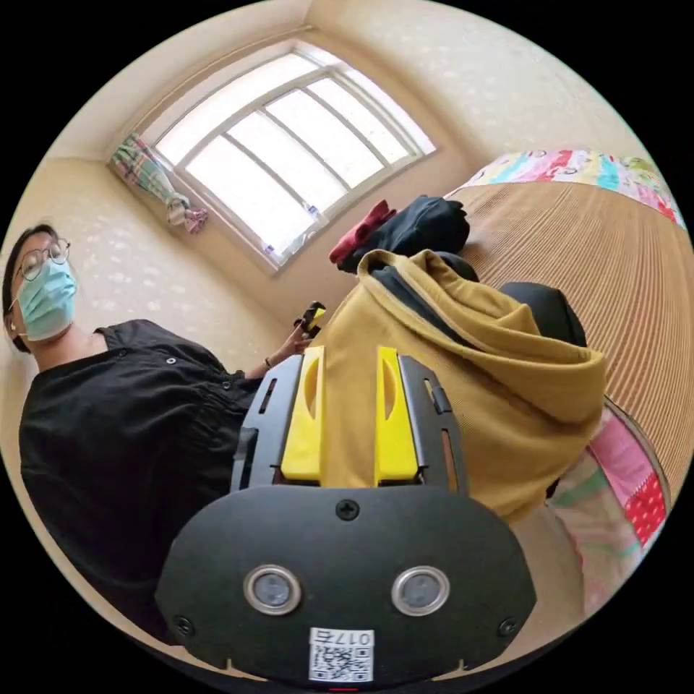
<question>Distance, the surface at 264,526 to the surface at 437,180 in centimetres? Tell me briefly.</question>
<answer>The surface at 437,180 lies at a distance from the surface at 264,526 of about 214.2 cm.</answer>
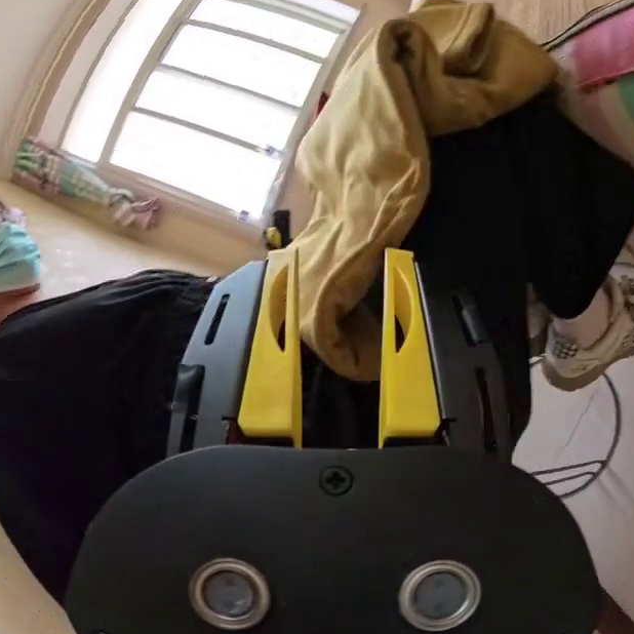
<question>Distance, the surface at 579,273 to the surface at 136,50 in centimetres? Tell me briefly.</question>
<answer>The surface at 136,50 lies at a distance from the surface at 579,273 of about 311.3 cm.</answer>
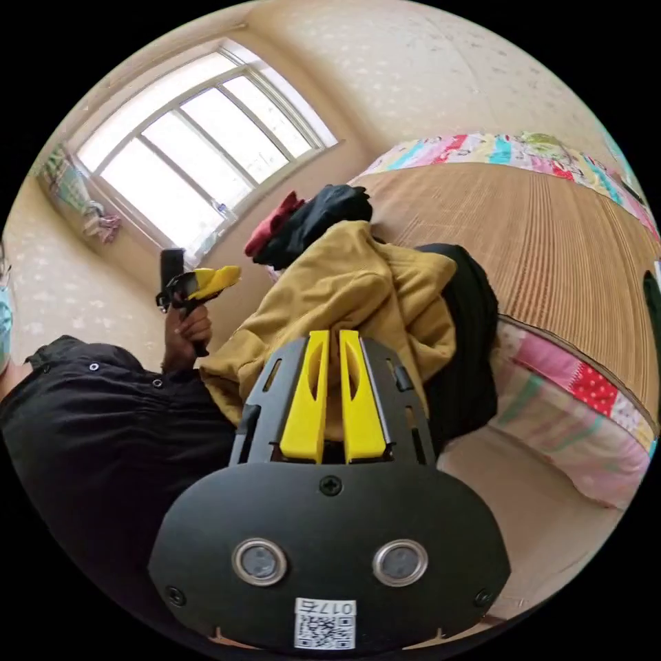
<question>Distance, the surface at 478,240 to the surface at 262,226 in centimetres? Tell me briefly.</question>
<answer>The surface at 262,226 lies at a distance from the surface at 478,240 of about 77.2 cm.</answer>
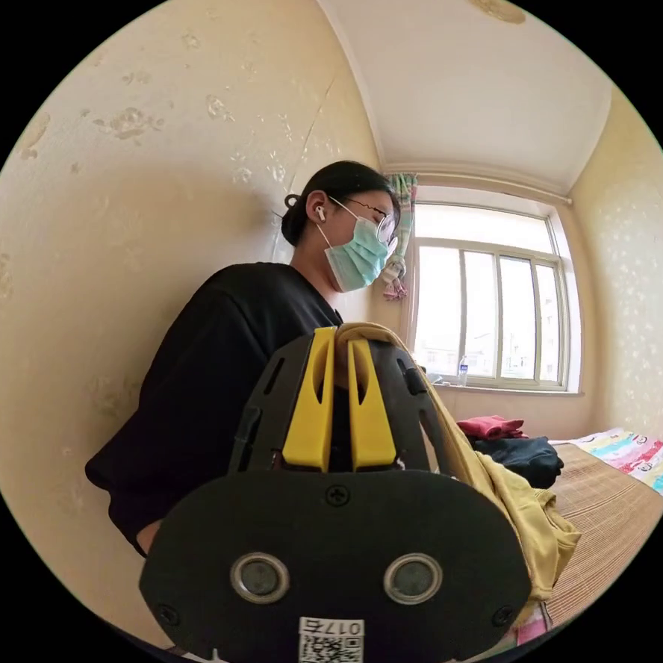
<question>Distance, the surface at 393,163 to the surface at 445,178 in centimetres? Tell me briefly.</question>
<answer>The surface at 445,178 lies at a distance from the surface at 393,163 of about 65.0 cm.</answer>
